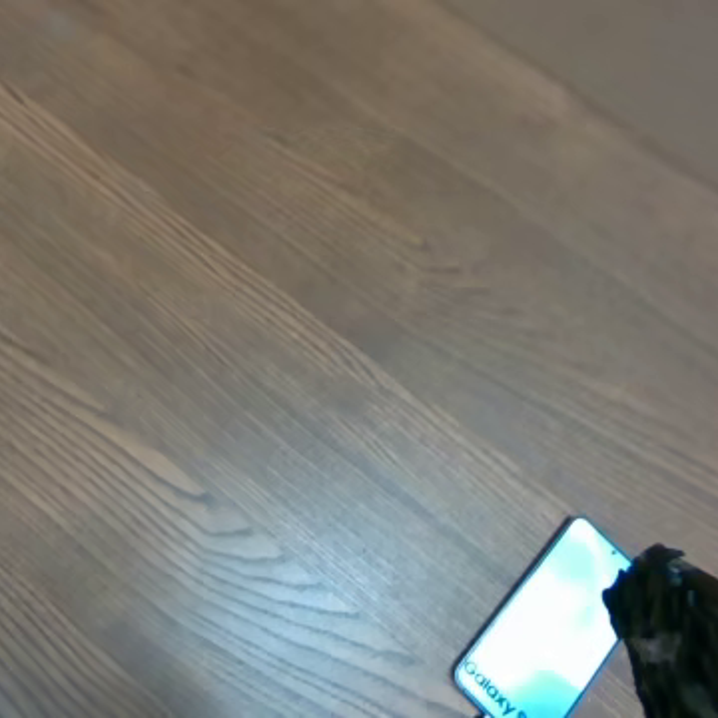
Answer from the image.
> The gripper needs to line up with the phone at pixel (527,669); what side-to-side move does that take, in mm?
right: 180
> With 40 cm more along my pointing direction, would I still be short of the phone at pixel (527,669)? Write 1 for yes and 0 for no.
0
